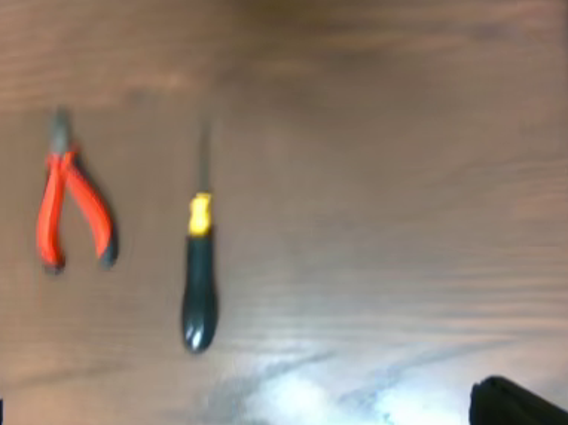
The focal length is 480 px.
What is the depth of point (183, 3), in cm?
31.8
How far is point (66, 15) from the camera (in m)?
0.33
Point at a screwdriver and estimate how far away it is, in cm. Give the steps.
Position in the image: (199, 297)
Opposite edges: (199, 137), (199, 351)
Size in the image = 351 - 137 = 214 px
Real size ≈ 14.0 cm
Depth = focal length · real size / size in the image = 480 · 14.0 / 214 = 31.4 cm
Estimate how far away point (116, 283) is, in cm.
33.6
